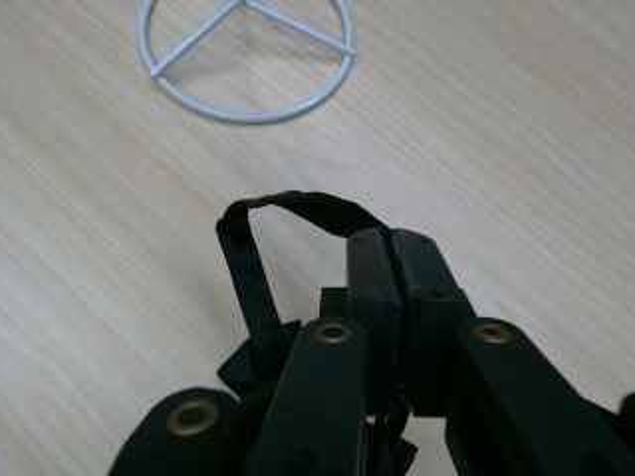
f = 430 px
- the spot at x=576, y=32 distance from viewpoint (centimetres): 31.0
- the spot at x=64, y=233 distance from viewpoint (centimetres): 23.6
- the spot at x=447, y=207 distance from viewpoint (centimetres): 25.7
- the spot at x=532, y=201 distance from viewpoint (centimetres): 26.3
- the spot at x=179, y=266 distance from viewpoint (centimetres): 23.3
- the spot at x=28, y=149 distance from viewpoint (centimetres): 25.0
